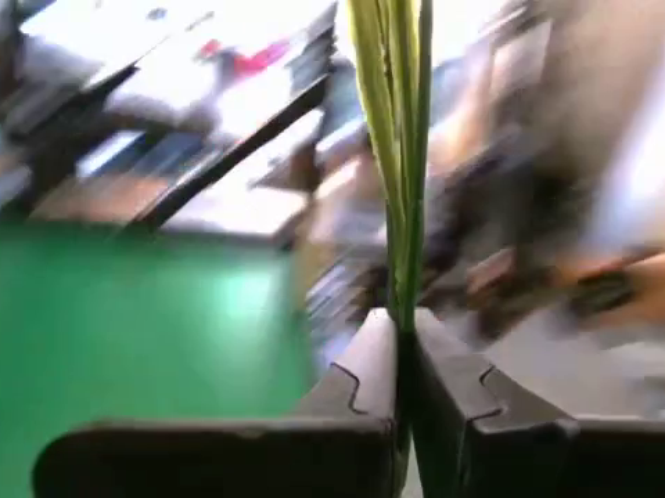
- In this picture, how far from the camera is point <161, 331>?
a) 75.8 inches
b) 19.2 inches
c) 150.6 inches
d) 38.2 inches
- b) 19.2 inches
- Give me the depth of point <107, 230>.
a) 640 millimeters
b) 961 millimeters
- a) 640 millimeters
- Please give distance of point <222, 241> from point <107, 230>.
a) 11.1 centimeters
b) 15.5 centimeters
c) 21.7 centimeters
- b) 15.5 centimeters
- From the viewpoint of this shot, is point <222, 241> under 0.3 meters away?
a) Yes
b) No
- b) No
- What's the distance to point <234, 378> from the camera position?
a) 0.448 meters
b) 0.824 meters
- a) 0.448 meters
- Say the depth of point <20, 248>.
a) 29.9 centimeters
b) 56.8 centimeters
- b) 56.8 centimeters
